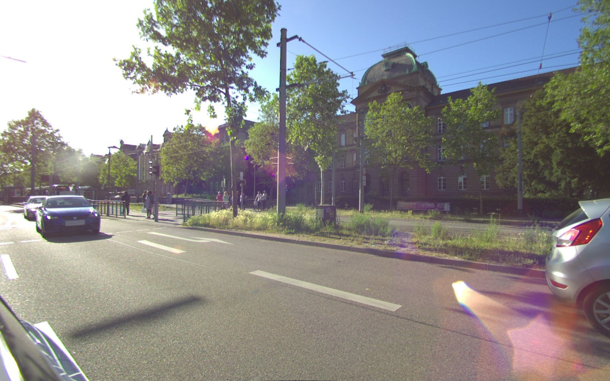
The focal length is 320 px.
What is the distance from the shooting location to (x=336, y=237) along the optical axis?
9.72 metres

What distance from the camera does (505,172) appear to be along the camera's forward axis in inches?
1810

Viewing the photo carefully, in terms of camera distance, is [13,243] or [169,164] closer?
[13,243]

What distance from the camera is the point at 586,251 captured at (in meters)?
3.28

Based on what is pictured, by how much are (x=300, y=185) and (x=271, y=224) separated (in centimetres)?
6053

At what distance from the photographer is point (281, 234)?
1051cm

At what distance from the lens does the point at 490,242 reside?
8.07 metres

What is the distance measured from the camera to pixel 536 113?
3417 centimetres

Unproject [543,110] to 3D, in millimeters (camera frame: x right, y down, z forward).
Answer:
(26197, -8271, 34175)

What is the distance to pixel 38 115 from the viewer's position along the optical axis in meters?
42.8

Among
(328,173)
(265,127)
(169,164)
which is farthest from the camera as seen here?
(328,173)

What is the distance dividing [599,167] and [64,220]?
129ft

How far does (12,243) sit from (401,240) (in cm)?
1192

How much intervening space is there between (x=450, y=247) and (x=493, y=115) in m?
22.7

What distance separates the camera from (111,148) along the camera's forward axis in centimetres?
2122

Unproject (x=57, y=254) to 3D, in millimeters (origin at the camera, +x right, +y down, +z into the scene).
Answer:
(-6084, 1594, 7955)

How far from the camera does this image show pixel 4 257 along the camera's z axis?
7685 millimetres

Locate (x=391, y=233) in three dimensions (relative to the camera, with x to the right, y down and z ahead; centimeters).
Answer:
(274, 128, 949)

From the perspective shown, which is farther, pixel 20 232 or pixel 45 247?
pixel 20 232

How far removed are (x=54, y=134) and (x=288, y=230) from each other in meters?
48.6

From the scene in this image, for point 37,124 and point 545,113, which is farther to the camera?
point 37,124

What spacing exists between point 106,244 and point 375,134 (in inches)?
993

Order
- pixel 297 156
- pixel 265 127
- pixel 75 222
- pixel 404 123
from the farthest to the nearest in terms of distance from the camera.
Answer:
pixel 265 127 > pixel 297 156 > pixel 404 123 > pixel 75 222
